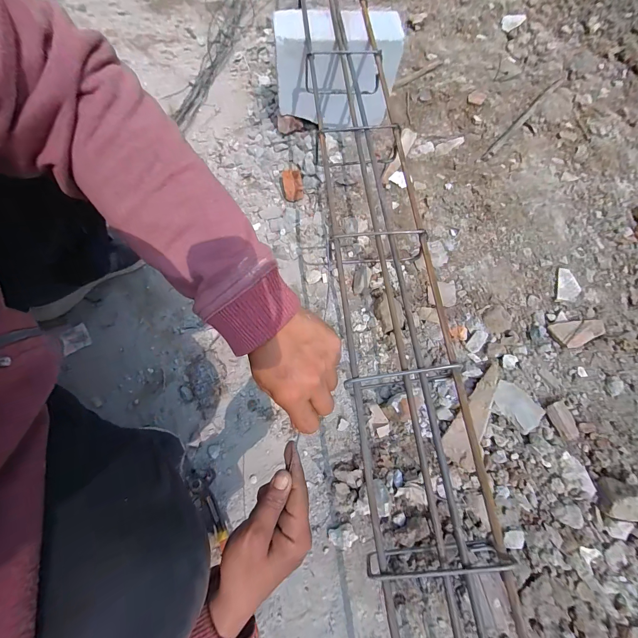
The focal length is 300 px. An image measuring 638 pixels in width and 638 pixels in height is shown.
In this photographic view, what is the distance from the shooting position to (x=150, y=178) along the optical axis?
205 millimetres

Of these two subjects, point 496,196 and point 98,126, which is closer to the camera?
point 98,126

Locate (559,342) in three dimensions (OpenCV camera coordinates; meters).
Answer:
(0.444, 0.044, 0.563)

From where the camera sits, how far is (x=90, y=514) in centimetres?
17.2

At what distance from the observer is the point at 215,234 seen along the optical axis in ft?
0.739

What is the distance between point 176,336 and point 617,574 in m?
0.764

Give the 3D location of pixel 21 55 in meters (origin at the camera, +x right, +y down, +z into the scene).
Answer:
(-0.154, -0.136, 0.157)

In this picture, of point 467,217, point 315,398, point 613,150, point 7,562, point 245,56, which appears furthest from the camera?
point 245,56

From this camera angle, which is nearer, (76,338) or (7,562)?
(7,562)

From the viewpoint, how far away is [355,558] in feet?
1.388

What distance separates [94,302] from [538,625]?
85.6 centimetres

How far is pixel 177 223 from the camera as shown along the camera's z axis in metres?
0.217

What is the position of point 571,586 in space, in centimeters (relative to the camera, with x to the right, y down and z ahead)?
(33.9, 35.9, 40.9)

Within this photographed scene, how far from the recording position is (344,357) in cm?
54.1

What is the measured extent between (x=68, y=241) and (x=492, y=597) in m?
0.808

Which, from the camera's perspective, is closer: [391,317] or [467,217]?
[391,317]

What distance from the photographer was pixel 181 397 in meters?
0.520

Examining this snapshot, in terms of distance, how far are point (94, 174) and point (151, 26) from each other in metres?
1.191

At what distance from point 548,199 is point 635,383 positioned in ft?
1.349

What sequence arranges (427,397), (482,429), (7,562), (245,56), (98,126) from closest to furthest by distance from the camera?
1. (7,562)
2. (98,126)
3. (482,429)
4. (427,397)
5. (245,56)

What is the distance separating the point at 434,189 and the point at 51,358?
757 mm

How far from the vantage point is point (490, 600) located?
40.4 centimetres

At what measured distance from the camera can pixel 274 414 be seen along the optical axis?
20.22 inches
